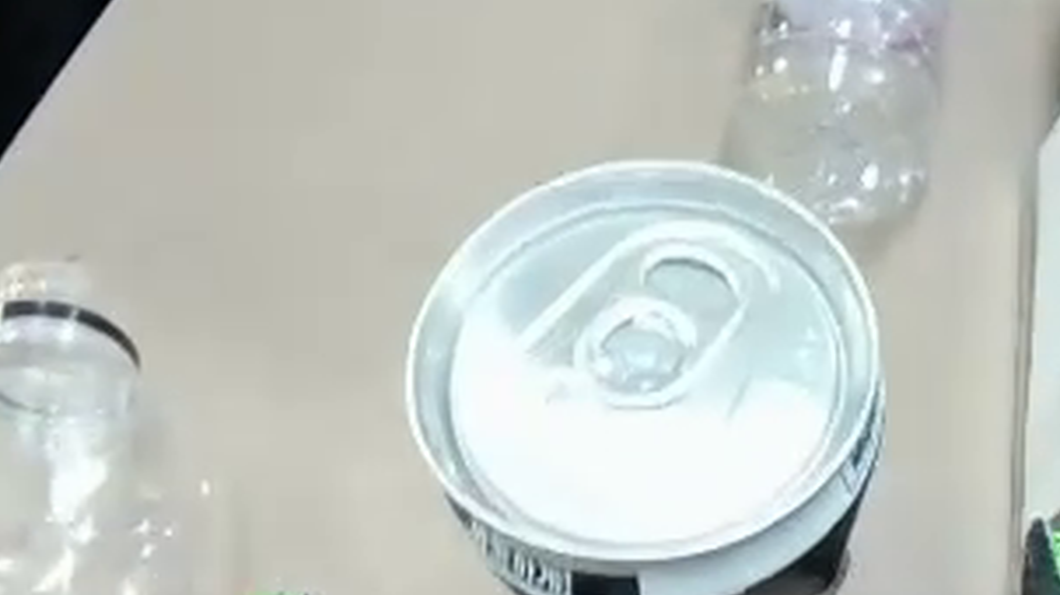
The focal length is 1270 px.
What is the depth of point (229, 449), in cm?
28.7
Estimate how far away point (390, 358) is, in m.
0.300
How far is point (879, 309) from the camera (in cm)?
29.6
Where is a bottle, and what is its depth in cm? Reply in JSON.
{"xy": [834, 117], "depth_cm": 30.0}
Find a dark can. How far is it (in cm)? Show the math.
Pixel: (648, 383)
Edge pixels: (439, 479), (865, 479)
Size in pixels = 865 − 439 = 426 px
Actual size ≈ 4.7 cm
Depth = focal length × actual size / size in pixels = 1270 × 4.7 / 426 = 14.0 cm
